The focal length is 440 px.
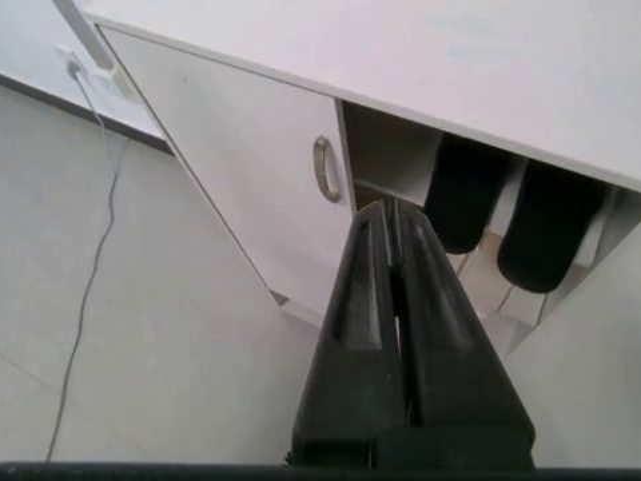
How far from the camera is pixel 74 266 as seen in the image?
4.686 feet

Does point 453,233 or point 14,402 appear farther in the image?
point 14,402

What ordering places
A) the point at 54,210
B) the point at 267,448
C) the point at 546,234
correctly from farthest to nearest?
the point at 54,210, the point at 267,448, the point at 546,234

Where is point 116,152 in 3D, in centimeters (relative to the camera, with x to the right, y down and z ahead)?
(-71.3, -30.9, 159.5)

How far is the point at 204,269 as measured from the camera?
1326 mm

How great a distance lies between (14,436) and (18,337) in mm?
281

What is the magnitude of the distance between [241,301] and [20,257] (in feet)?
2.582

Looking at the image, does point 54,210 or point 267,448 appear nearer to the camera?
point 267,448

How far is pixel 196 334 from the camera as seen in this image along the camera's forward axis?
1238mm

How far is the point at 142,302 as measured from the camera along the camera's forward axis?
132.0 cm

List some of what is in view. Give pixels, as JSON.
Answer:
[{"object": "black slippers", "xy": [469, 194]}]

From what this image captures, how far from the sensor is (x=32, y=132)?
5.641 feet

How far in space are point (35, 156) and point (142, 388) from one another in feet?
3.293

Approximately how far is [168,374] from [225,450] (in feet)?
0.853

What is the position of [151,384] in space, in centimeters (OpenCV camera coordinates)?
(-45.1, 38.6, 121.3)

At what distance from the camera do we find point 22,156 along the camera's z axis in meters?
1.682

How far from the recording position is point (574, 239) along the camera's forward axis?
1.587 feet

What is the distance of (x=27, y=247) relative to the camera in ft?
4.919
